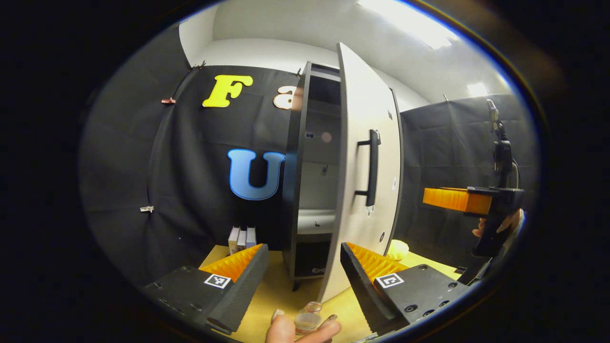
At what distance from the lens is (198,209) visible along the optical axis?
2.284 ft

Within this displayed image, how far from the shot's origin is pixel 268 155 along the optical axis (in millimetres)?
840

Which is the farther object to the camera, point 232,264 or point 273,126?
point 273,126

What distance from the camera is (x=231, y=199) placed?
765mm

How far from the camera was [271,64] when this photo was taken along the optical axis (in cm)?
95.4

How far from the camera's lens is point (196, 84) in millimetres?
714

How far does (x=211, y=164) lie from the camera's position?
29.27 inches

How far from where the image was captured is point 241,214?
772mm

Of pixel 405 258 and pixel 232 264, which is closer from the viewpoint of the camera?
pixel 232 264

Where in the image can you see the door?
(362, 191)

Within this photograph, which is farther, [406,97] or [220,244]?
[406,97]

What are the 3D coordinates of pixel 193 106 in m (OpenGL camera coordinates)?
(-0.714, 0.489, -0.710)

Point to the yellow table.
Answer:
[281,290]

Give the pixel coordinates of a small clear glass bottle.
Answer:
[307, 319]

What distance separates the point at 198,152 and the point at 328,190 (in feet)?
2.50

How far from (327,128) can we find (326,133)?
0.095 ft

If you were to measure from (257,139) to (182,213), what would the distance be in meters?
0.68

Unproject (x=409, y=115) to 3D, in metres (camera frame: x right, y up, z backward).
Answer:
(1.064, 0.658, -1.159)

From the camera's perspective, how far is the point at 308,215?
60.4 cm

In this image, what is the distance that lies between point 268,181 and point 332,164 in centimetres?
36.7
